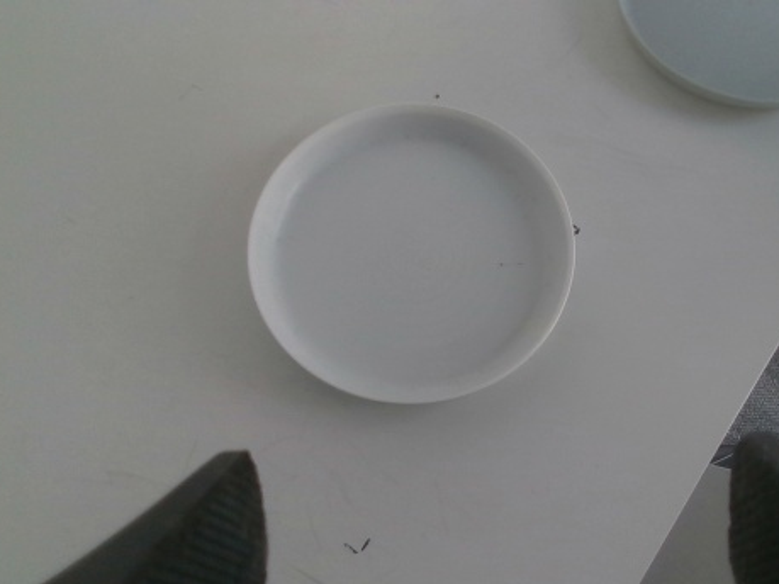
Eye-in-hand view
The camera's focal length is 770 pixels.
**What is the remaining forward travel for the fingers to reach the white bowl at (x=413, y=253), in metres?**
0.312

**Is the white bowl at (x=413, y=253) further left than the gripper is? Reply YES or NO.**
YES

